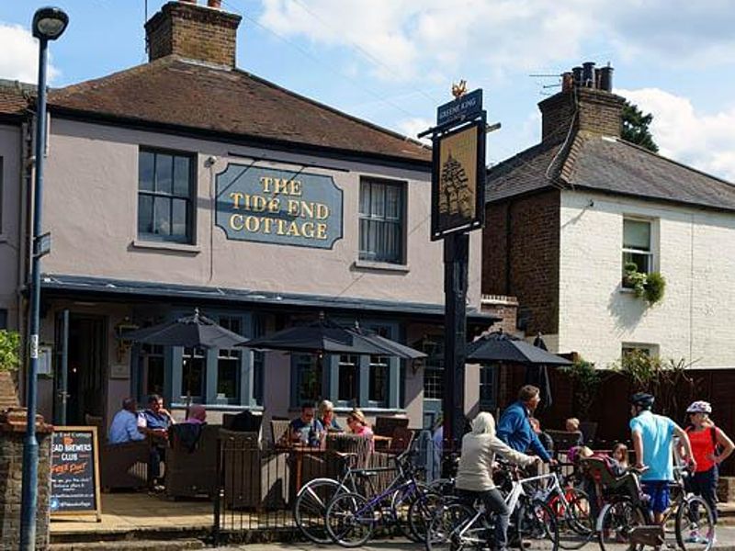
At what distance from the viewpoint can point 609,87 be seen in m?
27.8

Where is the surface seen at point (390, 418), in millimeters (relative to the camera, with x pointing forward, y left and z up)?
(20406, -403, -2459)

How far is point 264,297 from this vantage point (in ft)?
65.3

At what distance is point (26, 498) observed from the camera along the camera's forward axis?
1155cm

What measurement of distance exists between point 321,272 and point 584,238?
21.3 feet

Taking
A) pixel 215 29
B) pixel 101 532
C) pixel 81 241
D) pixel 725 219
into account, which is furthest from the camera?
pixel 725 219

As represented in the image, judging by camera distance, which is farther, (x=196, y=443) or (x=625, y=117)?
(x=625, y=117)

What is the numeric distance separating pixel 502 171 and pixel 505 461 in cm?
1644

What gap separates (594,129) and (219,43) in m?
9.43

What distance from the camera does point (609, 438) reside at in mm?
22391

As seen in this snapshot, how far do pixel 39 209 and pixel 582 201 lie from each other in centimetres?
1459

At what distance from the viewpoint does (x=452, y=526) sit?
40.4ft

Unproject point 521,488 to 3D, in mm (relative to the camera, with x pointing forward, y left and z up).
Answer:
(12430, -1613, -2229)

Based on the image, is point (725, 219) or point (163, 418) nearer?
point (163, 418)

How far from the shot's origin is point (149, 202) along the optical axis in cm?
1955

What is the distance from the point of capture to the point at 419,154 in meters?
22.1

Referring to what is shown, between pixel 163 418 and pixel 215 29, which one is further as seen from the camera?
pixel 215 29

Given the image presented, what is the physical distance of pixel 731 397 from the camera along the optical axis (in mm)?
19641

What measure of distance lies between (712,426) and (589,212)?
10.4 meters

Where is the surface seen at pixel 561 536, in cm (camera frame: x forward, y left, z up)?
(1383, -227, -305)

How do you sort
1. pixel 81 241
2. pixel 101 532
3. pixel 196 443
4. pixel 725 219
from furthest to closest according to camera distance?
pixel 725 219, pixel 81 241, pixel 196 443, pixel 101 532

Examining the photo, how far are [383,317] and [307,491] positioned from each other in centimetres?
832

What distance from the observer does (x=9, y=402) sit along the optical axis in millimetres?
12703
